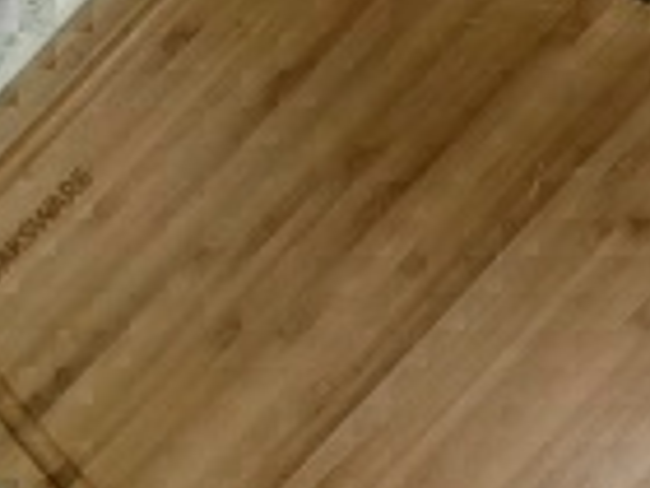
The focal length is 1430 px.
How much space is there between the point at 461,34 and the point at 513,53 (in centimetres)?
1.8

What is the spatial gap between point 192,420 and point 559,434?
118 mm

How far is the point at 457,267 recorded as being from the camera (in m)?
0.458

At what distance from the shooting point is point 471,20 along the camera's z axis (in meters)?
0.466

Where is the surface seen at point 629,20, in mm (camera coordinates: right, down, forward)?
(98, -72, 456)

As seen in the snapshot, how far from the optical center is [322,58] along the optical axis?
18.65 inches

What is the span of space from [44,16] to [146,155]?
5.9 centimetres

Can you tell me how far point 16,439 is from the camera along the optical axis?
48.0 centimetres

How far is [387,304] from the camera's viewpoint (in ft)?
1.513

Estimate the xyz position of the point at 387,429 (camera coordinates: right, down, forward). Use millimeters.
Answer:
(20, 59, 457)

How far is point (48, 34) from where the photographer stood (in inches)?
19.38

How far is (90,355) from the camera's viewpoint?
47.8 centimetres

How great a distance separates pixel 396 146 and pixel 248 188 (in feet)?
0.165

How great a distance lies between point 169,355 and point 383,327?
0.230 feet

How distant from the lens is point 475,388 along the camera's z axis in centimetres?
45.3

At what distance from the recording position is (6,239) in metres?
0.487

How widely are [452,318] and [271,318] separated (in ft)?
0.193

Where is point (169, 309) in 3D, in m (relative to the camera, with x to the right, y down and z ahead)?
(-0.050, 0.021, 0.475)
